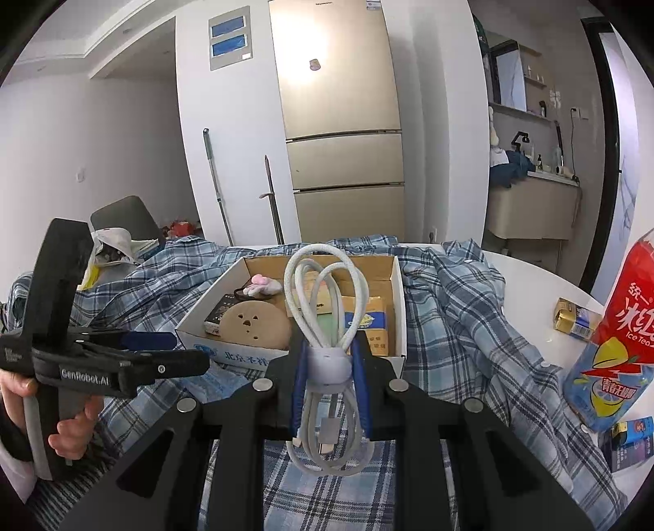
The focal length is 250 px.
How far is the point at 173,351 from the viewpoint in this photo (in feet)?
0.46

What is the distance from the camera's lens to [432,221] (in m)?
1.47

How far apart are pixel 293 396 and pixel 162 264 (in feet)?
1.66

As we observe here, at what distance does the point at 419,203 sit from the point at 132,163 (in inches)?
120.81

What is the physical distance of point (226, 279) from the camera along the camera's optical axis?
34.6cm

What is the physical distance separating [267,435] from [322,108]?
116.0 cm

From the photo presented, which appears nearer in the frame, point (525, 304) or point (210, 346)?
point (210, 346)

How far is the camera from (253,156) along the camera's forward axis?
1532 mm

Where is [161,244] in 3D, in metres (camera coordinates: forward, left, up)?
(0.595, 0.465, 0.080)

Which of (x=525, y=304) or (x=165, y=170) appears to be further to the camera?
(x=165, y=170)

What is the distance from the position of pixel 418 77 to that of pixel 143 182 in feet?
10.00

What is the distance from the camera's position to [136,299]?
13.53 inches

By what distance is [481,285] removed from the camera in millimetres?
258

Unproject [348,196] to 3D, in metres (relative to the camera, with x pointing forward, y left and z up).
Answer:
(1.132, -0.103, 0.356)

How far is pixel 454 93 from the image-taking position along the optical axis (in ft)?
2.84

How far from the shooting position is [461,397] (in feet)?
0.59

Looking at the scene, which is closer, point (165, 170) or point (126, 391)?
point (126, 391)
